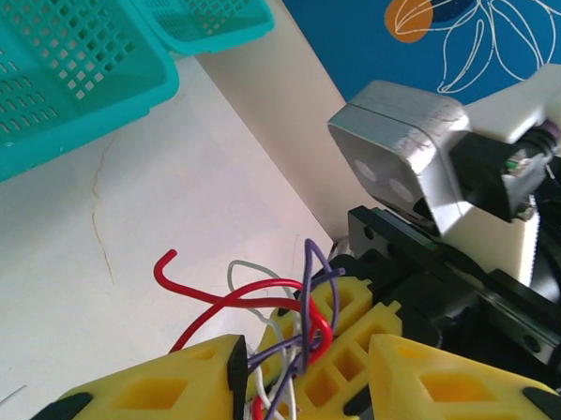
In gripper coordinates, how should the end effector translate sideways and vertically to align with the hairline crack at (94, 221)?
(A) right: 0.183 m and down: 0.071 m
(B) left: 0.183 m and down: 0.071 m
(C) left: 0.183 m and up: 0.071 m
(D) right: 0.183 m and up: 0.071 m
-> (B) left: 0.183 m and down: 0.071 m
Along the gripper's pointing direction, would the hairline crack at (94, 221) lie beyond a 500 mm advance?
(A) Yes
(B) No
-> (B) No
